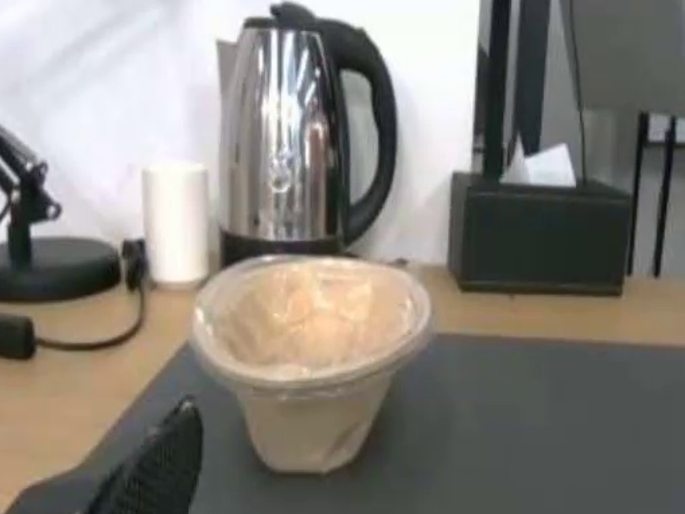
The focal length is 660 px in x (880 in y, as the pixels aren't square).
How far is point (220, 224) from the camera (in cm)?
76.0
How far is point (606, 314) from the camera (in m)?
0.712
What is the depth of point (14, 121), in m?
0.863
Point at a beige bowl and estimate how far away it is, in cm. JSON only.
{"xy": [308, 335], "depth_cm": 48.2}
